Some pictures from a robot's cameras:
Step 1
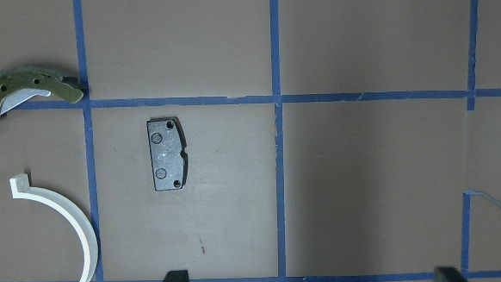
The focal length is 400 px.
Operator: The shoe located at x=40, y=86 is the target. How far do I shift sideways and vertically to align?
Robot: Left: 0.300m, then up: 0.076m.
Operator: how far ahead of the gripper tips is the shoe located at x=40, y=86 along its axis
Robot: 0.326m.
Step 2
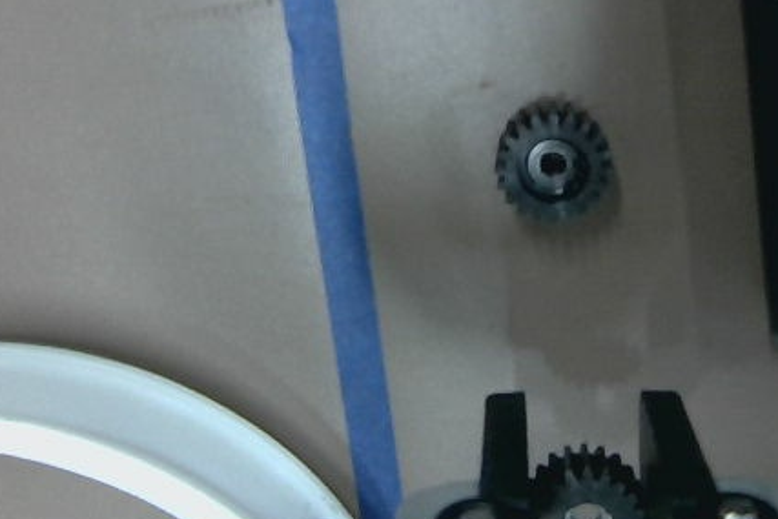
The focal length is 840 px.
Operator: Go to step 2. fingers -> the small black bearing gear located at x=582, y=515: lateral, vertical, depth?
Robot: Left: 0.001m, then down: 0.009m, then back: 0.009m.
